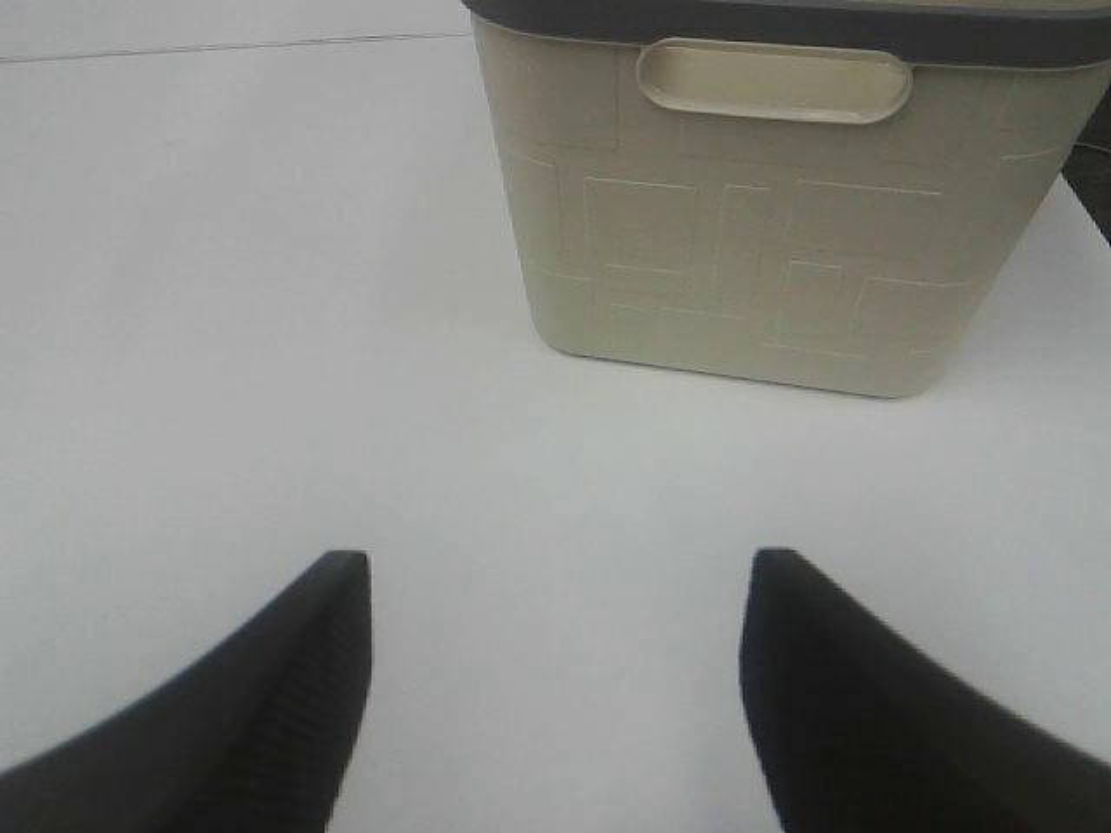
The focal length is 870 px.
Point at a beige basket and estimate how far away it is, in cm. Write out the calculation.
Position in the image: (764, 209)
Opposite edges: (507, 198), (1044, 198)
Span in pixels = 1044 − 507 = 537 px
Physical span ≈ 21.3 cm
Depth = focal length × physical span / span in pixels = 870 × 21.3 / 537 = 34.5 cm
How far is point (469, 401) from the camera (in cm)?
45.7
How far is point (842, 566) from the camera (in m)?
0.388
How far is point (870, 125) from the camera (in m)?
0.309
